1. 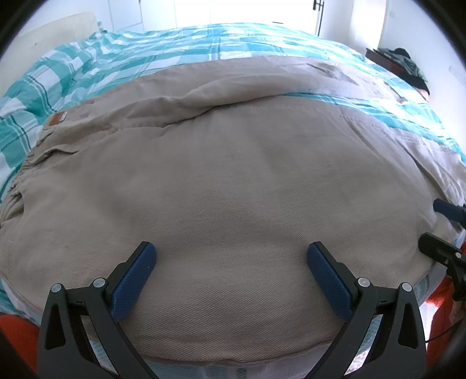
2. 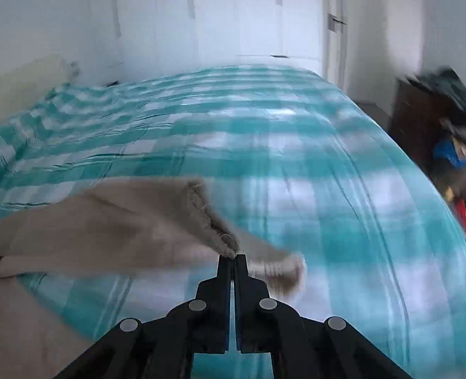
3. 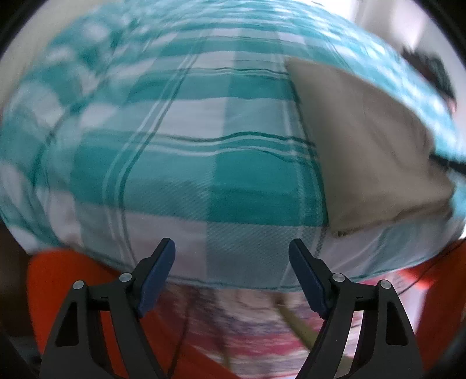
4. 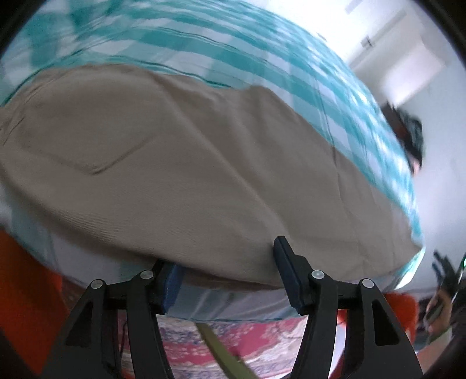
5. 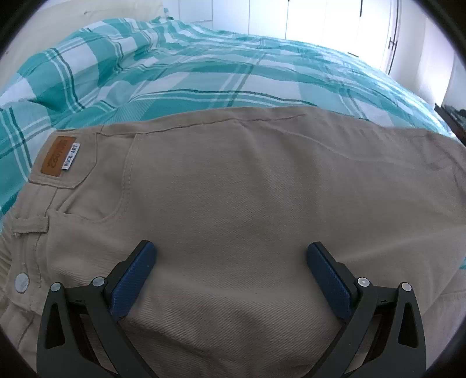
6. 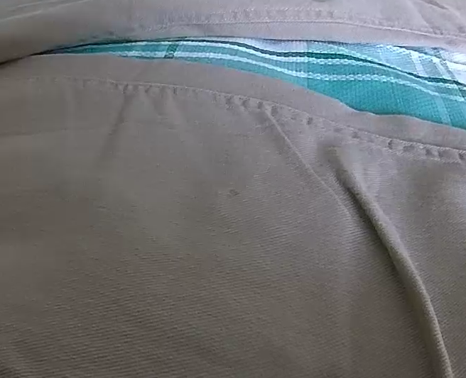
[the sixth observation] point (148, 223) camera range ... 14.7 cm.
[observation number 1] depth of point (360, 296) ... 5.2 cm.
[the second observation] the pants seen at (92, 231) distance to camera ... 31.5 cm.
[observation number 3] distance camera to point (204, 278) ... 15.7 cm.
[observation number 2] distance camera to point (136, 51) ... 175.8 cm.
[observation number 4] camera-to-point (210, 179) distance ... 14.9 cm.
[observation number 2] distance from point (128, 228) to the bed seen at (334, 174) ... 36.3 cm.
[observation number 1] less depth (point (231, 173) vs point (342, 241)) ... Point (342, 241).
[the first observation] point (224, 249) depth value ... 10.2 cm.
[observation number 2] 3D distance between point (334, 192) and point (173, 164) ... 31.0 cm.
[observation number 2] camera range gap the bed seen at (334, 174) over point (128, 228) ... 5.6 cm.
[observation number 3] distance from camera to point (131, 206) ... 14.2 cm.
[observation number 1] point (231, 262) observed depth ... 9.7 cm.
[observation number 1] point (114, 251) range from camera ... 9.8 cm.
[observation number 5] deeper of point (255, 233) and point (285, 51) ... Point (285, 51).
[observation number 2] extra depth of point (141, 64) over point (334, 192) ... 152.6 cm.
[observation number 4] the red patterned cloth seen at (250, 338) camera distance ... 53.3 cm.
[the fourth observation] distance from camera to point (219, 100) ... 20.5 cm.
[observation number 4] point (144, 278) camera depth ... 7.2 cm.
